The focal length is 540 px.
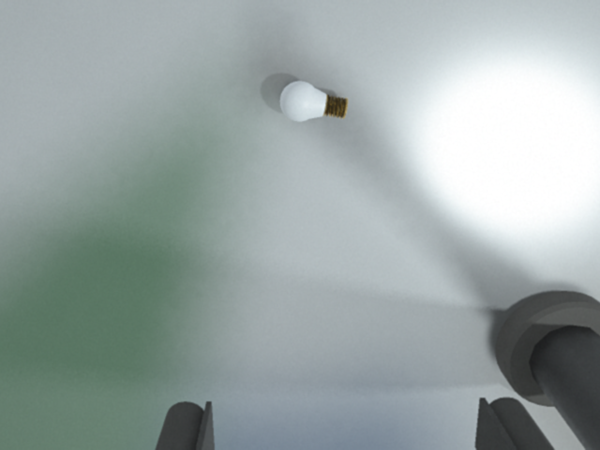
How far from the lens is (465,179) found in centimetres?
37.3

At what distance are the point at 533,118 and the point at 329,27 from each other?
14.7 centimetres

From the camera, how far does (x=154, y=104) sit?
13.59 inches

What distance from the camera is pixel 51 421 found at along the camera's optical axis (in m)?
0.42

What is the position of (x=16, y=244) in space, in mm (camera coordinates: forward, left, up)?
(373, 200, -14)

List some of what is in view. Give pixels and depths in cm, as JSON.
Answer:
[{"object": "bulb", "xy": [310, 102], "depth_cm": 32.7}]

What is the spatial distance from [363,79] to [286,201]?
95 millimetres

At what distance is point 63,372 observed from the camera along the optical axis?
410 millimetres

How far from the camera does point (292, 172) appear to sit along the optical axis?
1.197ft

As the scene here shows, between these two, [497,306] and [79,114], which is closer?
[79,114]

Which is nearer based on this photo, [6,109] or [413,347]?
[6,109]

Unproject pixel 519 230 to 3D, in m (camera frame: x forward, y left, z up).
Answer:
(0.387, -0.154, -0.004)

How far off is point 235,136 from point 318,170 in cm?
6.0

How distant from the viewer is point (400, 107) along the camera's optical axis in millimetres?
354

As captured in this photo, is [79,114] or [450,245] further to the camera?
[450,245]

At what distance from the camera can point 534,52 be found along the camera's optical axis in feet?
1.14

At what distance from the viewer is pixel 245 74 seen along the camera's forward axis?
0.34 metres

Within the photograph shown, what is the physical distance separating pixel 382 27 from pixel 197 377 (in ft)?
0.94
